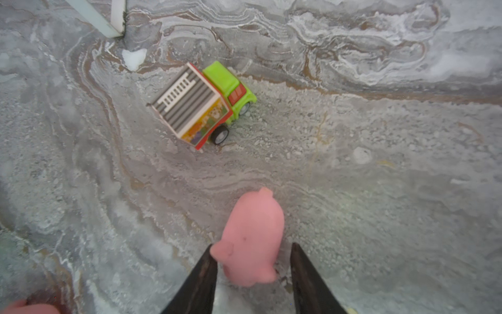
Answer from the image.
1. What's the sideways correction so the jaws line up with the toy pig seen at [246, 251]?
Looks like 0.1 inches left.
